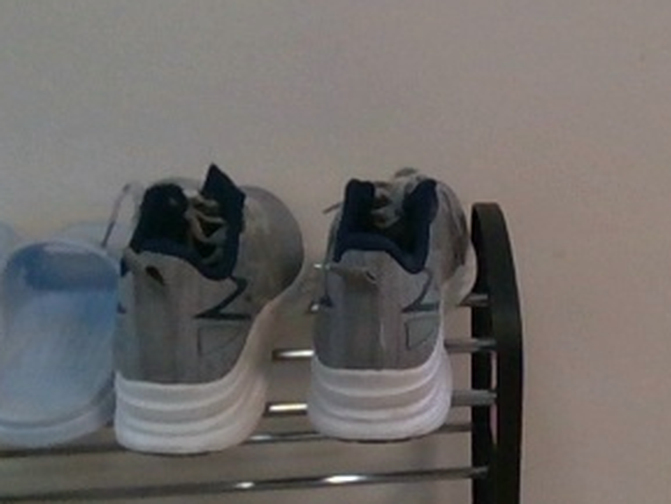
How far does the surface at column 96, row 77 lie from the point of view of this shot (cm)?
63.2 centimeters.

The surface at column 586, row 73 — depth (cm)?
61.2 centimeters.

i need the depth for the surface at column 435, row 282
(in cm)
52.8 centimeters.

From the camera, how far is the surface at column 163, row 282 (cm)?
51.3 centimeters.

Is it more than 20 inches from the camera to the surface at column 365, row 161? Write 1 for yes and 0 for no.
1

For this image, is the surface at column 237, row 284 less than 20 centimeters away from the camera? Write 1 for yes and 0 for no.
0

